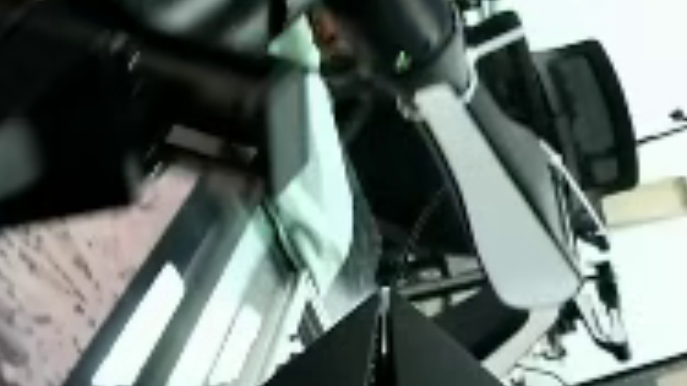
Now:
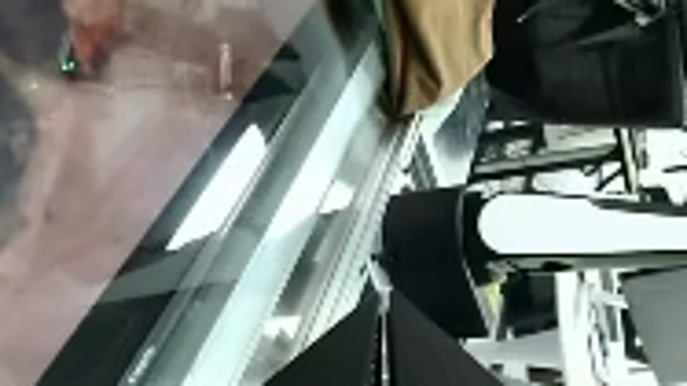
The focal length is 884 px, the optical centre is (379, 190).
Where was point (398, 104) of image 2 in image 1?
[284, 269]
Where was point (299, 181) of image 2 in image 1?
[182, 364]
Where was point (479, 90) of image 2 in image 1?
[370, 237]
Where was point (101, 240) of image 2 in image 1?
out of view
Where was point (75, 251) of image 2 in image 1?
out of view
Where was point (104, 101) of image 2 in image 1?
out of view
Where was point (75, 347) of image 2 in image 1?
out of view
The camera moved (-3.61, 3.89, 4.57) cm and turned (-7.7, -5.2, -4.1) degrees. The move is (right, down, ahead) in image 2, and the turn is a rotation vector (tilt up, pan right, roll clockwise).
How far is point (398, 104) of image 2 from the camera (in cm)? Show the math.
Match in image 1: (284, 269)
Lens distortion: small
With the camera's turn undone = (284, 269) rotated by (7.7, 5.2, 4.1) degrees = (364, 146)
Shift in y = 146 - 104 = 42 px
Pixels from centre = 146 - 190 = -44 px
Depth = (focal length × move down - pixels from centre × move ahead) / shift = (884 × 3.89 - (-44) × 4.57) / 42 = (3438.76 - (-201.08)) / 42 = 3639.84 / 42 = 86.7 cm
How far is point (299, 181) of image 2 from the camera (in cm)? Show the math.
Match in image 1: (182, 364)
Lens distortion: small
With the camera's turn undone = (182, 364) rotated by (7.7, 5.2, 4.1) degrees = (260, 230)
Shift in y = 230 - 181 = 49 px
Pixels from centre = 230 - 190 = 40 px
Depth = (focal length × move down - pixels from centre × move ahead) / shift = (884 × 3.89 - 40 × 4.57) / 49 = (3438.76 - 182.8) / 49 = 3255.96 / 49 = 66.4 cm
